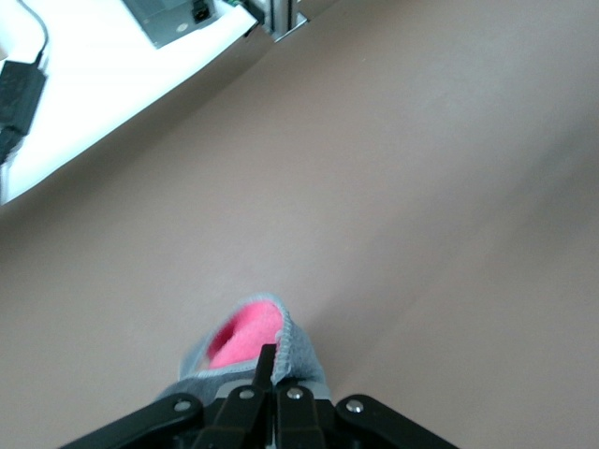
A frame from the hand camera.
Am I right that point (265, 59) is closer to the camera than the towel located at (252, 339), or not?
no
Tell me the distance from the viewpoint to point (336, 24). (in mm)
I'd estimate 623 mm.
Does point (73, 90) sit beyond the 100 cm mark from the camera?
no
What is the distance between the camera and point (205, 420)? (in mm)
Roughly 107 mm from the viewpoint.
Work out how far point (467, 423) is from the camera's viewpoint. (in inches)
The camera is 18.3 in from point (467, 423).
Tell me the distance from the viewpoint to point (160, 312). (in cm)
Close to 48.0 cm.
